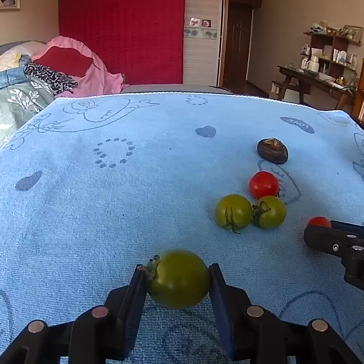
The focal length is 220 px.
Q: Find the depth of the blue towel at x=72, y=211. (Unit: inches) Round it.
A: Looks like 7 in.
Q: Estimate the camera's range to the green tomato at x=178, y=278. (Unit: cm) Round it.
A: I'd estimate 10 cm.
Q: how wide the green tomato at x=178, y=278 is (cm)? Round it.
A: About 3 cm across.
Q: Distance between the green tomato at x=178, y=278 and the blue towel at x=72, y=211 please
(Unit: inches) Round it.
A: They're about 5 in apart.
